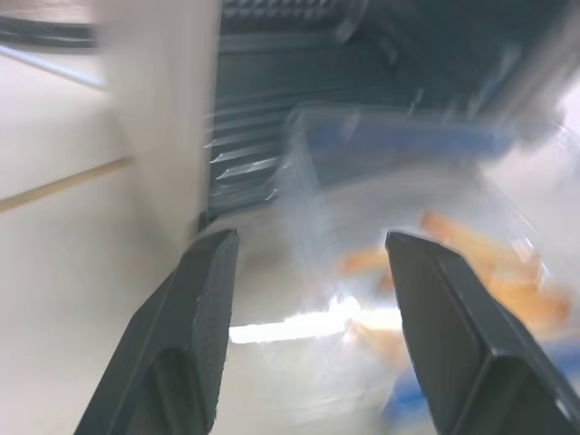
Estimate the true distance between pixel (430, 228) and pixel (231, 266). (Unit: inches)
My estimate is 8.4 inches.
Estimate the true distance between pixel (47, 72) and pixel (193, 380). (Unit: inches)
My estimate is 14.1 inches.
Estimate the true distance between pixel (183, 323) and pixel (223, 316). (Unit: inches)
My estimate is 0.7 inches.
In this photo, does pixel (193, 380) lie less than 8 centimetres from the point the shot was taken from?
Yes.
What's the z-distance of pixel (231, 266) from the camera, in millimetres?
Somewhere near 92 millimetres.
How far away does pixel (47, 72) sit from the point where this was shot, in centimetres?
31.4 centimetres.
